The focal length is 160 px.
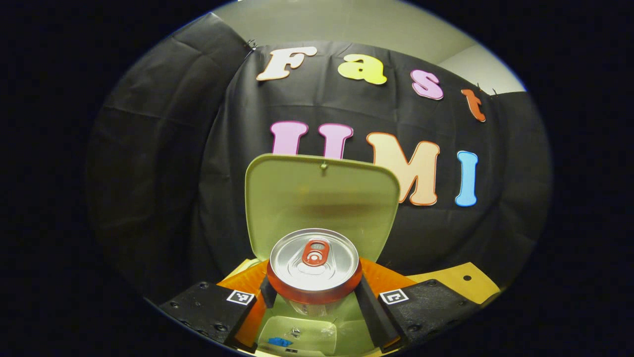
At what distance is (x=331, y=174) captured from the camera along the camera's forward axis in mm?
179

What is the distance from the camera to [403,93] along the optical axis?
1.723 feet

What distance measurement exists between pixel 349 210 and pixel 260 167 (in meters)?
0.125

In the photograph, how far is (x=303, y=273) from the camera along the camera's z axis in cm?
8.9

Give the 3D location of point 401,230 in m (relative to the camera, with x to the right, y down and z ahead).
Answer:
(0.338, 0.227, 0.532)

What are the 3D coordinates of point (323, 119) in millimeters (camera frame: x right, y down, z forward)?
(25, -255, 541)

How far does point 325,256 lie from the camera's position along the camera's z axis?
10.1 centimetres

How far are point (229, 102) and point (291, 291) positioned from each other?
32.77 inches

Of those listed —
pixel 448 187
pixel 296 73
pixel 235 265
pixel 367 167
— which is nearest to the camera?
pixel 367 167

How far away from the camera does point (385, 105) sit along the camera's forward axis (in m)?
0.534

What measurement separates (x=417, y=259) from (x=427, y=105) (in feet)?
2.651

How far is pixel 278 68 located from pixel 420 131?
2.394ft

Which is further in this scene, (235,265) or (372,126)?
(235,265)

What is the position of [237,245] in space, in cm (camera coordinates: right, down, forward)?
(-37.0, 34.6, 61.1)

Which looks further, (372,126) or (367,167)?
(372,126)

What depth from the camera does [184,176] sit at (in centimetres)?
45.7

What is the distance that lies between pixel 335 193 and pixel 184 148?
614mm

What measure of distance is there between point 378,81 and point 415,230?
0.756 m

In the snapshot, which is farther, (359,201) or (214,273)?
(214,273)

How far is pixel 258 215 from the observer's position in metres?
0.195

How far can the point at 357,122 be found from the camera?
536 millimetres

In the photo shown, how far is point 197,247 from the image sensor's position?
518 millimetres

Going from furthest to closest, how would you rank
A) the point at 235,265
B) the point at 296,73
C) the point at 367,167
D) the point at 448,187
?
the point at 235,265 → the point at 296,73 → the point at 448,187 → the point at 367,167
